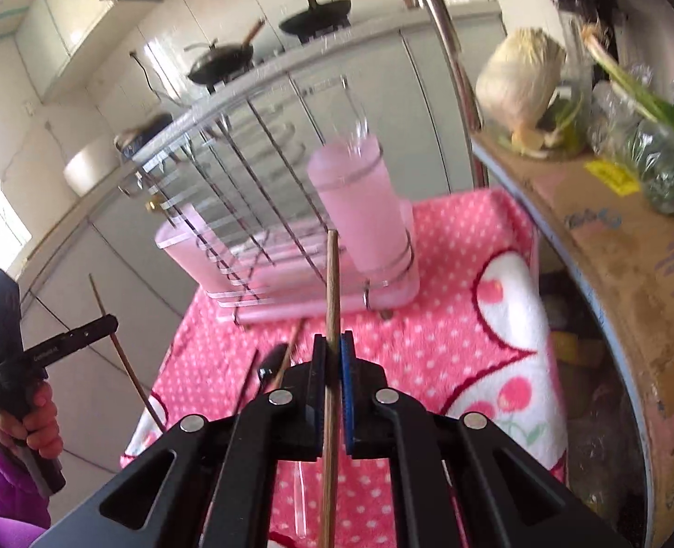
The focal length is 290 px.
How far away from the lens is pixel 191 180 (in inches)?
40.63

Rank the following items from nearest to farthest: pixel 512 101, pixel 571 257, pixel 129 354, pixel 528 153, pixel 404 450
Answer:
pixel 404 450
pixel 571 257
pixel 512 101
pixel 528 153
pixel 129 354

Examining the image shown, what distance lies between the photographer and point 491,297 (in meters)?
0.25

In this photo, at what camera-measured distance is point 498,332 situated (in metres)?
0.23

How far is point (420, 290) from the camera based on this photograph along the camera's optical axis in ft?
0.98

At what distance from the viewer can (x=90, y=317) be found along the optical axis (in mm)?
677

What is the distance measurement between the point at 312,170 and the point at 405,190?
945 mm

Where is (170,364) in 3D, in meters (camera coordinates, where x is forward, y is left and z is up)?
(0.370, 0.254, -0.141)

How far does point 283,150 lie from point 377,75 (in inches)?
16.91

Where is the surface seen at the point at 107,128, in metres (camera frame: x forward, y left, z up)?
(1.251, 1.525, 0.961)

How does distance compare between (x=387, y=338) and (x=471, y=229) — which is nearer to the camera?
(x=387, y=338)

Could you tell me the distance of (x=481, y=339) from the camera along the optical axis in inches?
9.09

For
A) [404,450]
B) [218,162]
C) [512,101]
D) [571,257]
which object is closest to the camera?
[404,450]

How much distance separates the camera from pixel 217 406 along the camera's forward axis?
29.6 centimetres

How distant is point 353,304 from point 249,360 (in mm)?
149

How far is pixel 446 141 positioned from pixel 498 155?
638mm

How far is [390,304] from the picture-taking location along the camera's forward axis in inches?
10.60

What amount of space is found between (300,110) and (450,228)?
2.499ft

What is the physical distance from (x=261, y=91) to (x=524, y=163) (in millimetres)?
834

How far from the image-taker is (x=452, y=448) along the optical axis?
66 mm

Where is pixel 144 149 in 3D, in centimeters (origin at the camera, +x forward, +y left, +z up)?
(89.7, 78.8, 50.9)

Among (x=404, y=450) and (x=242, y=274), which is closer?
(x=404, y=450)
